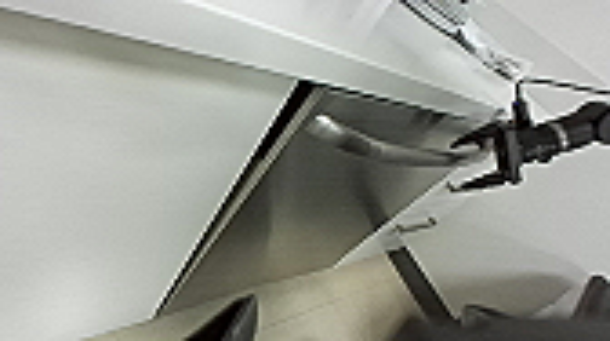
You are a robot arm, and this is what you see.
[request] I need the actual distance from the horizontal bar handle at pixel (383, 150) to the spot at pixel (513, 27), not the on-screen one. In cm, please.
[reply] 103.3 centimetres.
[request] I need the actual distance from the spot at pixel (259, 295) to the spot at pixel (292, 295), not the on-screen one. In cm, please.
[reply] 13.0 centimetres.
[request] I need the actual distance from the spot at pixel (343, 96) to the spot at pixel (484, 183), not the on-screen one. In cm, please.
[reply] 39.7 centimetres.
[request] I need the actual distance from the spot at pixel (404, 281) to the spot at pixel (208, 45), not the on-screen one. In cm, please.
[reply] 150.9 centimetres.
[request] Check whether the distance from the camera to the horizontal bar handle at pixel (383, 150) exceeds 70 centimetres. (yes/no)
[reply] No.
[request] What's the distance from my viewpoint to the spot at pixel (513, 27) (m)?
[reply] 1.133 metres.
